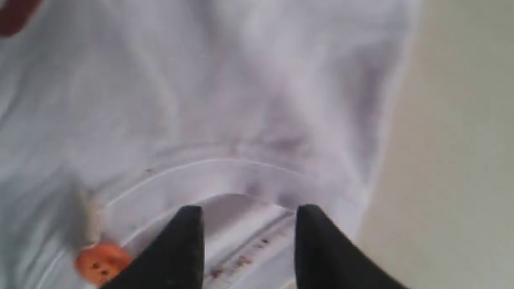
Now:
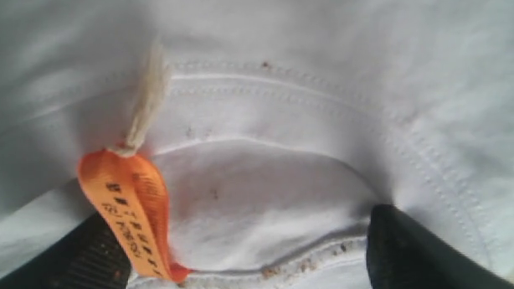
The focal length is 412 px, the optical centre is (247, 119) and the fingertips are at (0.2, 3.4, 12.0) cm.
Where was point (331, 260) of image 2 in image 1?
[260, 252]
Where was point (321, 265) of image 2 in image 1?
[256, 258]
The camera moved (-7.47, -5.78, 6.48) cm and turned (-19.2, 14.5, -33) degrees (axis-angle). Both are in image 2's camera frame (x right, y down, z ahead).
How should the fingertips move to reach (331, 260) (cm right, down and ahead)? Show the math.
Match in image 1: (260, 252)
Lens distortion: small
Corrected for the turn = (260, 252) rotated by (19.2, -14.5, 33) degrees = (125, 75)
Shift in x = 125 - 331 = -206 px
Pixels from centre = 125 - 247 = -122 px
Depth = (focal length · move right - pixels from centre · move ahead) / shift = (412 · (-7.47) - (-122) · 6.48) / (-206) = (-3077.64 - (-790.56)) / (-206) = -2287.08 / (-206) = 11.1 cm
Right of the camera = (x - centre x) · depth / focal length = (331 - 247) · 11.1 / 412 = 2.3 cm
Down from the camera = (y - centre y) · depth / focal length = (260 - 119) · 11.1 / 412 = 3.8 cm
Offset = (right, down, depth) - fingertips = (2.3, 3.8, 11.1) - (0.2, 3.4, 12.0) = (2.1, 0.4, -0.9) cm
Would closing now pinch that exact spot? maybe
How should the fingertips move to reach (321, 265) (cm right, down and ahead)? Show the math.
Match in image 1: (256, 258)
Lens distortion: small
Corrected for the turn = (256, 258) rotated by (19.2, -14.5, 33) degrees = (118, 77)
Shift in x = 118 - 321 = -203 px
Pixels from centre = 118 - 247 = -129 px
Depth = (focal length · move right - pixels from centre · move ahead) / shift = (412 · (-7.47) - (-129) · 6.48) / (-203) = (-3077.64 - (-835.92)) / (-203) = -2241.72 / (-203) = 11.0 cm
Right of the camera = (x - centre x) · depth / focal length = (321 - 247) · 11.0 / 412 = 2.0 cm
Down from the camera = (y - centre y) · depth / focal length = (265 - 119) · 11.0 / 412 = 3.9 cm
Offset = (right, down, depth) - fingertips = (2.0, 3.9, 11.0) - (0.2, 3.4, 12.0) = (1.8, 0.5, -1.0) cm
Would closing now pinch that exact spot? yes
